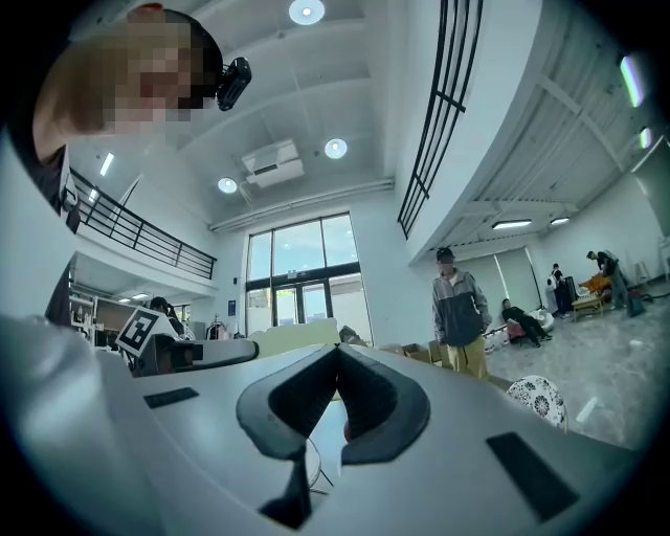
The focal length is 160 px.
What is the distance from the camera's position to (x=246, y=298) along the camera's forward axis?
14.178 feet

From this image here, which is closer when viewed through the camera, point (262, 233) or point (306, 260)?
point (306, 260)

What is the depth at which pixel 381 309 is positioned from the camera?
137.89 inches

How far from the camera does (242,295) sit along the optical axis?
4177mm

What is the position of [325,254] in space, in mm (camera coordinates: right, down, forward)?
(-297, -347, 4396)

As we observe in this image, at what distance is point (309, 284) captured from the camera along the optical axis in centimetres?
422.2

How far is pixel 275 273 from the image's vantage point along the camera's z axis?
14.624ft

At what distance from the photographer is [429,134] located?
5.850 ft

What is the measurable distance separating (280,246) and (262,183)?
6.303 feet

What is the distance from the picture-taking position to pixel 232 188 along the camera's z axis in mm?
3624

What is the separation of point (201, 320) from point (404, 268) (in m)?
6.219

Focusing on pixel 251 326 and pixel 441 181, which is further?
pixel 251 326

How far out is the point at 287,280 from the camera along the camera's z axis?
4327 millimetres

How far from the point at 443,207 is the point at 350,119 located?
3466mm

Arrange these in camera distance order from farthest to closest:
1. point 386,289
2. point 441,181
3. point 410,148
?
point 386,289, point 410,148, point 441,181

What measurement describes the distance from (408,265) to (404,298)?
0.813m

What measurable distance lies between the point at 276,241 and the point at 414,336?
4.632 meters

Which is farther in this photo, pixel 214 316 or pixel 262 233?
pixel 262 233

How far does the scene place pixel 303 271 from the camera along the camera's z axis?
4.345 metres

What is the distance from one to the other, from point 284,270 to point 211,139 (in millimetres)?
4266

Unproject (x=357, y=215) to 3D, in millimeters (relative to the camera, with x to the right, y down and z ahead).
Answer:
(628, -1504, 4407)

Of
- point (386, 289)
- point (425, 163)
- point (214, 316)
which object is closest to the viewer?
point (425, 163)

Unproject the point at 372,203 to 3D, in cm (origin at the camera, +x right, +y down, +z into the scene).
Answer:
(107.9, -188.6, 443.3)
